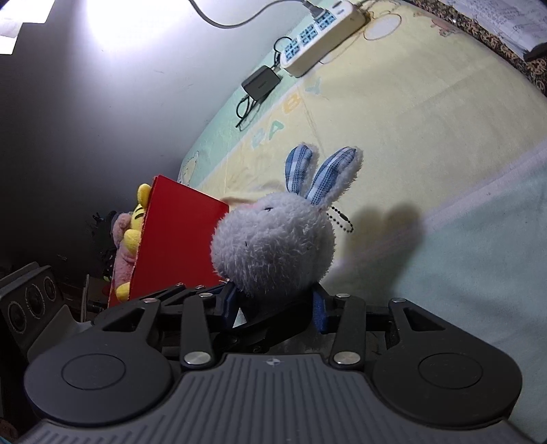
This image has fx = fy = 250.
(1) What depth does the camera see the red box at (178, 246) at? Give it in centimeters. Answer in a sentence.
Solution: It's roughly 31.2 centimeters from the lens.
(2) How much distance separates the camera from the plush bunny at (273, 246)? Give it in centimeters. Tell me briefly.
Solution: Maybe 11.6 centimeters.
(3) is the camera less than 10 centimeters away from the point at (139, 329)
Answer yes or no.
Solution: yes
